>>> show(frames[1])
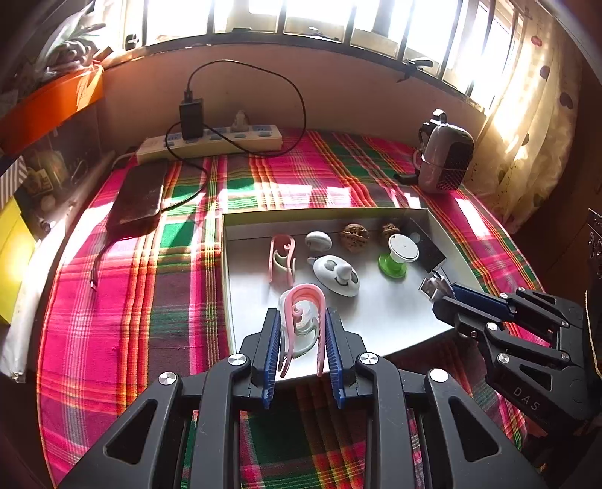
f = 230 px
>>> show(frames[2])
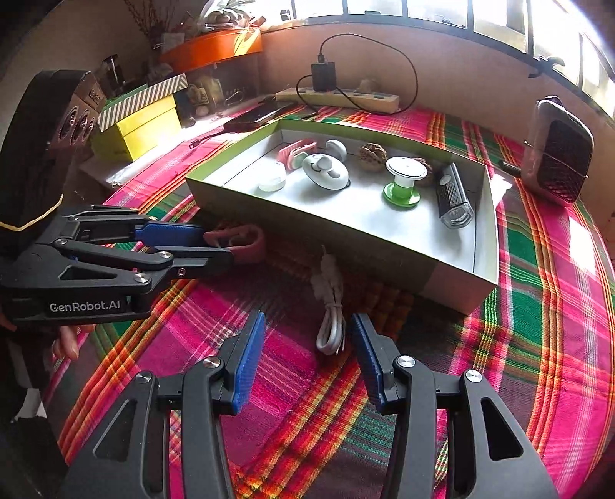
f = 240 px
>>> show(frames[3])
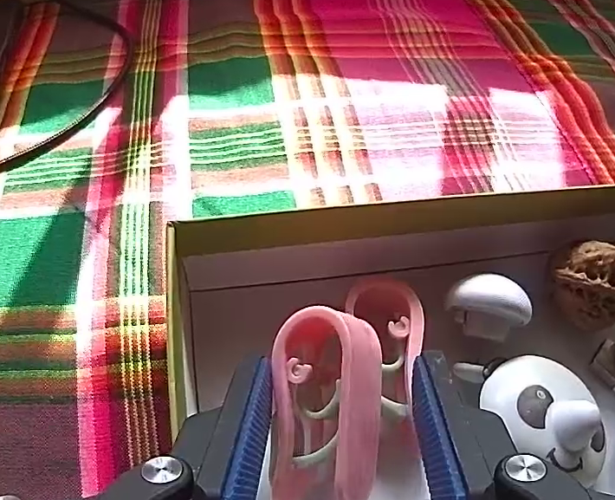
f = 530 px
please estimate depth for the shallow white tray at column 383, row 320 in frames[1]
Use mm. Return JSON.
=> {"result_mm": 192}
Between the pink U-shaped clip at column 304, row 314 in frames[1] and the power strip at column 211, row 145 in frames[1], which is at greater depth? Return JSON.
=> {"result": "power strip"}
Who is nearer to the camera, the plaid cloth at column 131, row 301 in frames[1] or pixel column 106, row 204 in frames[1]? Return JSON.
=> {"result": "plaid cloth at column 131, row 301 in frames[1]"}
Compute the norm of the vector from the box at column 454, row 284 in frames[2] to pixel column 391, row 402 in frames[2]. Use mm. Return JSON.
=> {"result_mm": 77}
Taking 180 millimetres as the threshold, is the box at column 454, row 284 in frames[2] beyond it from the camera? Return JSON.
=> {"result": false}
